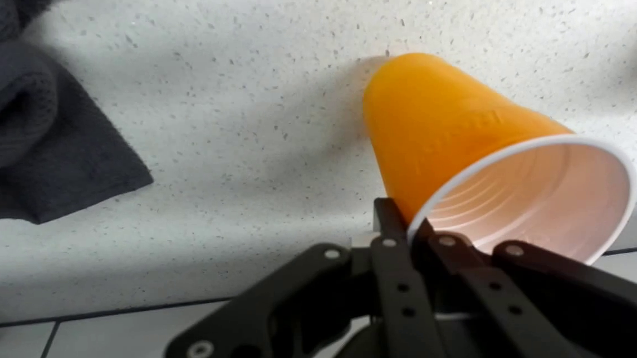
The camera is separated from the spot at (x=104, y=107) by 0.250 metres.
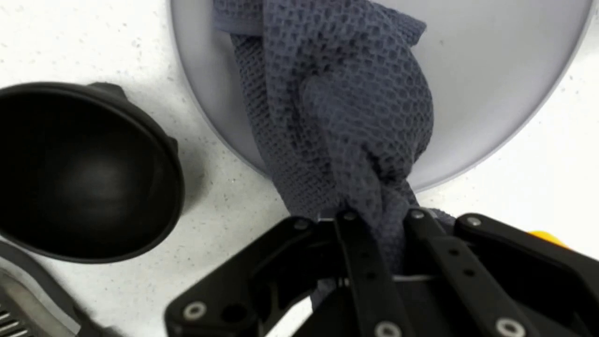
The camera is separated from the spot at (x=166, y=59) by 0.226 metres.
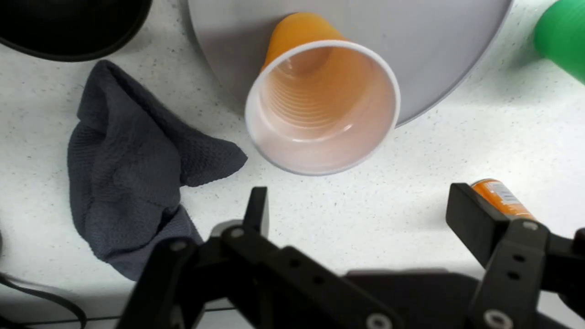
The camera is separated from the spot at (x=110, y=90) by 0.253 metres.
